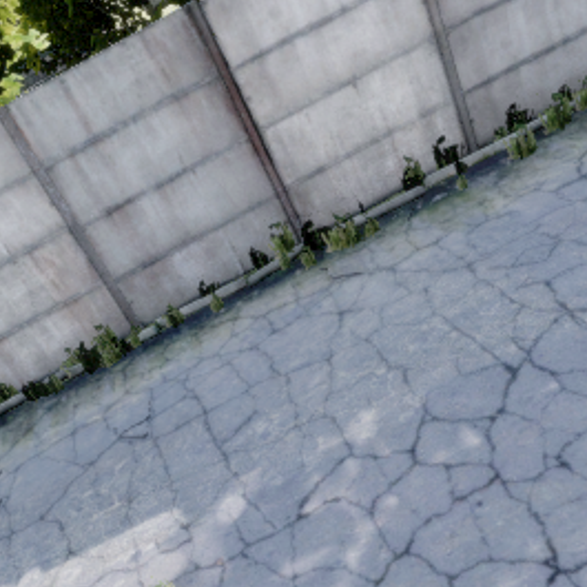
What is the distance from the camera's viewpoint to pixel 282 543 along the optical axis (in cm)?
599

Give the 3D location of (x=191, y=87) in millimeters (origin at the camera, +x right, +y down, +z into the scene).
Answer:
(-1428, -2783, 9817)

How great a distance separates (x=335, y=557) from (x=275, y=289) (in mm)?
5056

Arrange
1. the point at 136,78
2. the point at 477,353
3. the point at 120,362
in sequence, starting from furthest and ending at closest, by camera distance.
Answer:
the point at 120,362
the point at 136,78
the point at 477,353

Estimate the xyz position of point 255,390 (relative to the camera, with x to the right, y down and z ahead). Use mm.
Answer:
(-461, 1154, 8164)

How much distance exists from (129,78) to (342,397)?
5.27 m

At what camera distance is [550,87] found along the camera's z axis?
36.5ft

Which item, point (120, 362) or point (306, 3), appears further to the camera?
point (120, 362)

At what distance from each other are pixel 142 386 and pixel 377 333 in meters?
3.33

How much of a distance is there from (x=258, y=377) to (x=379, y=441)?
2.21m

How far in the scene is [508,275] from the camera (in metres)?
8.03

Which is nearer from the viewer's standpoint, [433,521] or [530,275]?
[433,521]

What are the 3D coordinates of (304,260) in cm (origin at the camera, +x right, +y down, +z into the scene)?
(12, -44, 1023)

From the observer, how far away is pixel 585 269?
7559 millimetres

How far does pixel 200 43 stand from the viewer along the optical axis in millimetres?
9644

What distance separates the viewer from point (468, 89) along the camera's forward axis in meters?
10.8

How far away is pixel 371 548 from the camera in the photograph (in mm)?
5580

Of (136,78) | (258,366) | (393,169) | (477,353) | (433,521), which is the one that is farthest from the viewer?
(393,169)

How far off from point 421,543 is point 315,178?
642 centimetres

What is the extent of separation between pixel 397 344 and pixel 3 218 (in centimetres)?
589

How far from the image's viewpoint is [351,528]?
19.2 ft

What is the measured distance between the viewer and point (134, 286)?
1066 cm

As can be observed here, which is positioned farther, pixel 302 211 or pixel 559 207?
pixel 302 211
